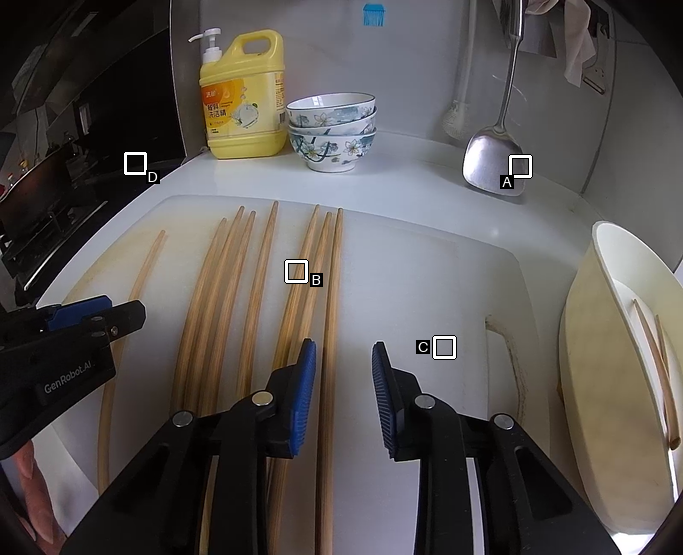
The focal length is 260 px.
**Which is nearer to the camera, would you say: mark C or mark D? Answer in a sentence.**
Mark C is closer.

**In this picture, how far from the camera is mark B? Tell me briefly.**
Maybe 17.1 cm.

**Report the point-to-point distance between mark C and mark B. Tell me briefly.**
Straight line: 10.4 cm.

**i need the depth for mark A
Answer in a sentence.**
That's 27.3 cm.

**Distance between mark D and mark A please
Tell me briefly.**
Estimated: 75.5 cm.

